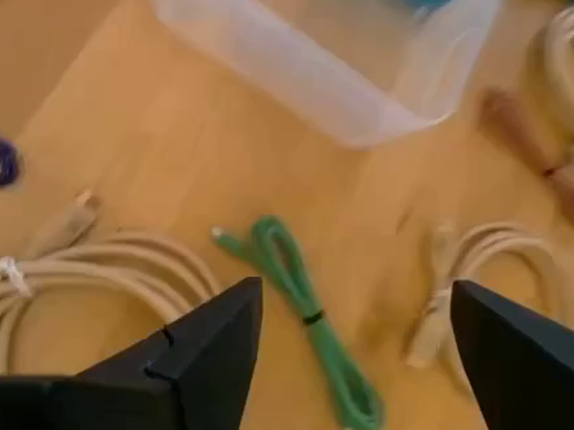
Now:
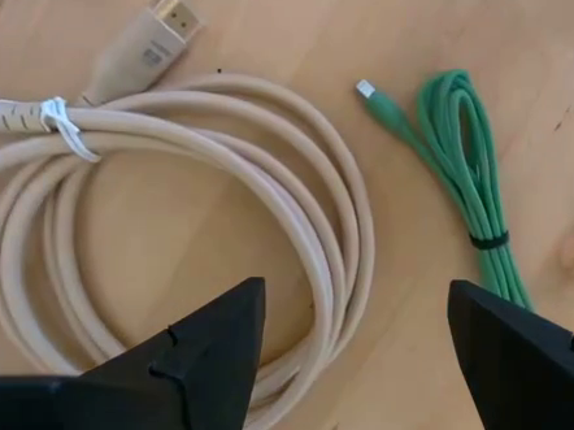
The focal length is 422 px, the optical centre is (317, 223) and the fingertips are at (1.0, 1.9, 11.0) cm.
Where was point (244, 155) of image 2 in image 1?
[140, 280]
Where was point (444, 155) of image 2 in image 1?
[273, 267]
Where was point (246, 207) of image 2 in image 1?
[142, 317]
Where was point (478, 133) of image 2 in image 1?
[291, 251]
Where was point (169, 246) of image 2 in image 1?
[84, 353]
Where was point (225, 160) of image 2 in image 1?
[127, 284]
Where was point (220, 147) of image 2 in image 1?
[123, 276]
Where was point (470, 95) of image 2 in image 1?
[280, 229]
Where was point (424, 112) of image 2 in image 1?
[255, 242]
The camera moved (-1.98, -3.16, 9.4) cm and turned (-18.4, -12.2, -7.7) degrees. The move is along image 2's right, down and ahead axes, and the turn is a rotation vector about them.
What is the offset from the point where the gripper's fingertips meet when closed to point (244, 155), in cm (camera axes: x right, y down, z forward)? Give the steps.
Same point in image 1: (140, 280)
Lens distortion: small
With the camera's turn undone = (140, 280) rotated by (18.4, 12.2, 7.7) degrees = (240, 126)
Parallax in y = 126 - 155 = -29 px
Pixels from centre = 126 - 223 = -97 px
Depth = (focal length * move down - pixels from centre * move ahead) / parallax = (422 * (-3.16) - (-97) * 9.4) / (-29) = (-1333.52 - (-911.8)) / (-29) = -421.72 / (-29) = 14.5 cm
Right of the camera = (x - centre x) * depth / focal length = (244 - 317) * 14.5 / 422 = -2.5 cm
Down from the camera = (y - centre y) * depth / focal length = (155 - 223) * 14.5 / 422 = -2.3 cm
Offset = (right, down, depth) - fingertips = (-2.5, -2.3, 14.5) - (1.0, 1.9, 11.0) = (-3.5, -4.2, 3.5) cm
Between the fingers? no
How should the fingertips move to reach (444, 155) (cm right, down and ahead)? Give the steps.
Same point in image 1: (273, 267)
Lens distortion: small
With the camera's turn undone = (273, 267) rotated by (18.4, 12.2, 7.7) degrees = (367, 129)
Parallax in x = 367 - 444 = -77 px
Pixels from centre = 367 - 317 = 50 px
Depth = (focal length * move right - pixels from centre * move ahead) / parallax = (422 * (-1.98) - 50 * 9.4) / (-77) = (-835.56 - 470) / (-77) = -1305.56 / (-77) = 17.0 cm
Right of the camera = (x - centre x) * depth / focal length = (444 - 317) * 17.0 / 422 = 5.1 cm
Down from the camera = (y - centre y) * depth / focal length = (155 - 223) * 17.0 / 422 = -2.7 cm
Offset = (right, down, depth) - fingertips = (5.1, -2.7, 17.0) - (1.0, 1.9, 11.0) = (4.1, -4.6, 6.0) cm
Between the fingers? no
